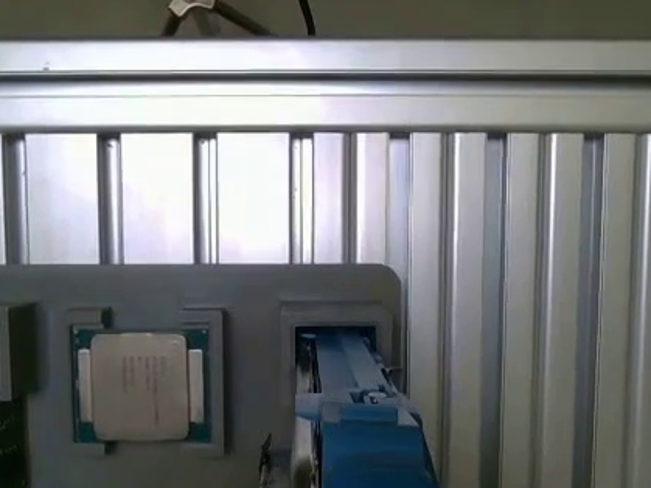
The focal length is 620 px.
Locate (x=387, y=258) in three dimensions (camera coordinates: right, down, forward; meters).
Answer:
(0.025, 0.006, 0.256)

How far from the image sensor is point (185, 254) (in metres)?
0.249

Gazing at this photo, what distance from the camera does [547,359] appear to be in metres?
0.259

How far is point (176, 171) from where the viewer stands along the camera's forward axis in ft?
0.823

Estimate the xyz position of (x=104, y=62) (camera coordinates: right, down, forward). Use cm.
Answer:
(-9.0, -7.3, 25.0)

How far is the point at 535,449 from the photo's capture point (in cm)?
25.9

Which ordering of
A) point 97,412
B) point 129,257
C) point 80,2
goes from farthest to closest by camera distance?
point 80,2 → point 129,257 → point 97,412

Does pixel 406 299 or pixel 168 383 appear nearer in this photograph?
pixel 168 383

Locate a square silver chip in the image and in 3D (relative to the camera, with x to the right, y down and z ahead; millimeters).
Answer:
[142,386], at (-70, 54, 227)

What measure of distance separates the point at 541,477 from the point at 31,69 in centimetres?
27.1

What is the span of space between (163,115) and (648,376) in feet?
0.751

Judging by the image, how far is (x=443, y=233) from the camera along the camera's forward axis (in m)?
0.258

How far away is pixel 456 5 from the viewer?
1075 millimetres

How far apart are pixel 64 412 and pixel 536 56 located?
9.40 inches

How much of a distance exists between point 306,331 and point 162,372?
57mm

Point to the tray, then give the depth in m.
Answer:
[250,299], 0.243 m

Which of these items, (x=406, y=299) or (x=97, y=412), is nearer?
(x=97, y=412)

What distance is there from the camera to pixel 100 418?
0.742 feet

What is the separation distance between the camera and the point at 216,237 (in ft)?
0.824
